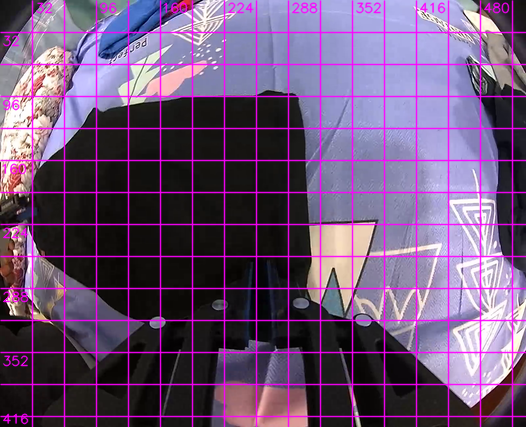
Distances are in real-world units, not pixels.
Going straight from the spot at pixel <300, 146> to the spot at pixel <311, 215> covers 2 inches.
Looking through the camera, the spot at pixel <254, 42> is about 7 inches away.
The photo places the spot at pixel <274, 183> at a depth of 5 inches.
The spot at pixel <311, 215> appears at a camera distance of 5 inches.
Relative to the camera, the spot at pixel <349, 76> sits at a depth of 6 inches.
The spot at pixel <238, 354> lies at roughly 5 inches from the camera.
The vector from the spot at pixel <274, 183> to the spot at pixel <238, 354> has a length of 5 inches.
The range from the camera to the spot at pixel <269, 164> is 5 inches.
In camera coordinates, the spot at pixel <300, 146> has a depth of 5 inches.
